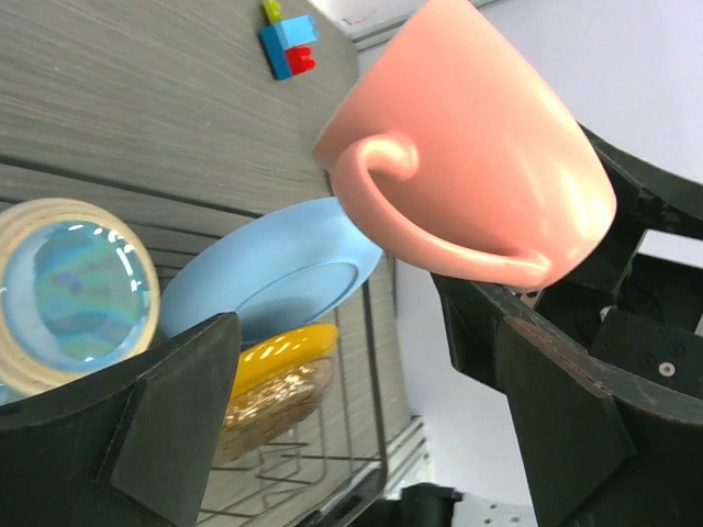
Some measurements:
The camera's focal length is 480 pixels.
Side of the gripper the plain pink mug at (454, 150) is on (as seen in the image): right
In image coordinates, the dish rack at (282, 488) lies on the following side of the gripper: left.
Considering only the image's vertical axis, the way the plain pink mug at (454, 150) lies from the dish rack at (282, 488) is up.
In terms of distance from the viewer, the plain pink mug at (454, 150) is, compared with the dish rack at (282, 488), closer.
